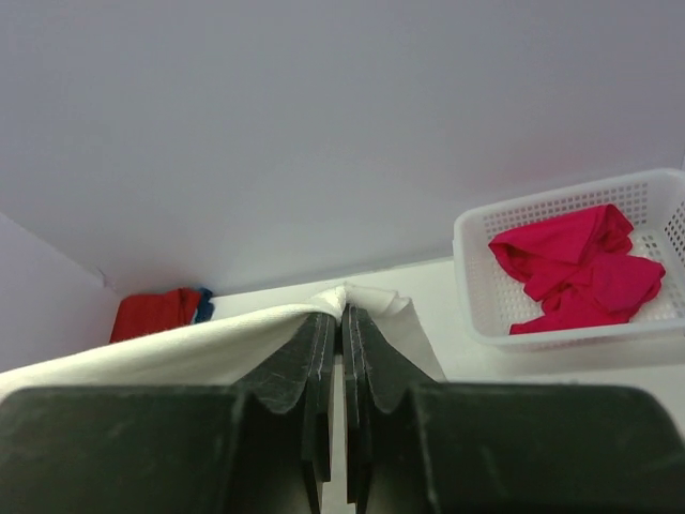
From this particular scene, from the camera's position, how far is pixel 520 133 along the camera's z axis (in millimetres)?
615

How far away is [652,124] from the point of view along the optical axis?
1.926 ft

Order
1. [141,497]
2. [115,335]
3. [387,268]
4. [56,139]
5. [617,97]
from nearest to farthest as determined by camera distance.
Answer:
1. [141,497]
2. [617,97]
3. [56,139]
4. [387,268]
5. [115,335]

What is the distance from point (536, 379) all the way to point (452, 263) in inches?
10.49

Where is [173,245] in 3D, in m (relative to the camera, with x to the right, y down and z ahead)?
(-0.355, -0.021, 0.897)

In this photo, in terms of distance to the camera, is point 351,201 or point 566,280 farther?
point 351,201

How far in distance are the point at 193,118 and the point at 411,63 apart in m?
0.332

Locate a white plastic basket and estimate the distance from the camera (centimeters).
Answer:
(482, 305), 66.5 centimeters

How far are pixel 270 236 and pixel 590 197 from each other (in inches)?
22.48

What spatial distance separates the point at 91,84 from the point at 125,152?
12.5 centimetres

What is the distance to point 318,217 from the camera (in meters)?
0.790

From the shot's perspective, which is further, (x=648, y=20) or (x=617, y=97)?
(x=617, y=97)

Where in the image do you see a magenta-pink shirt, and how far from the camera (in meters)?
(583, 269), 0.633 meters

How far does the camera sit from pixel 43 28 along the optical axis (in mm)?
538

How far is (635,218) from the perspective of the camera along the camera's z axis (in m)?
0.681

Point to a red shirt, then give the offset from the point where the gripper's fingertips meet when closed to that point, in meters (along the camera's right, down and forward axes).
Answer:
(155, 313), offset (-0.434, 0.117, 0.843)

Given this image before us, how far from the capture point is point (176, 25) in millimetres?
524

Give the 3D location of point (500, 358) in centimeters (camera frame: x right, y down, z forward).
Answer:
(25.2, 16.1, 66.0)

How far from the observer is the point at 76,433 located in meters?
0.031

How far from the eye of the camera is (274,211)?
786 mm
